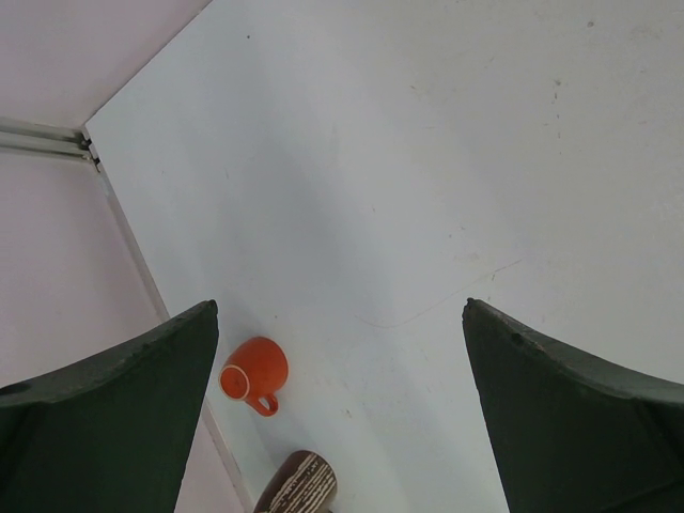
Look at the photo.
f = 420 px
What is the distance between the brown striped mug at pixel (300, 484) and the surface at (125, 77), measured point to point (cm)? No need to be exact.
Just about 51 cm.

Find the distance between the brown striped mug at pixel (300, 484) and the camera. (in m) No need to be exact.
It's about 0.41 m away.

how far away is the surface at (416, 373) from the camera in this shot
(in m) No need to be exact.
0.40 m or so.

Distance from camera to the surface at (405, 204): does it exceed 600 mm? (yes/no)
no

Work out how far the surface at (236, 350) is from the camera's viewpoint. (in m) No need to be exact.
The surface at (236, 350) sits about 0.45 m away.

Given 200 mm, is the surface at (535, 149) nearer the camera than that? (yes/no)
no

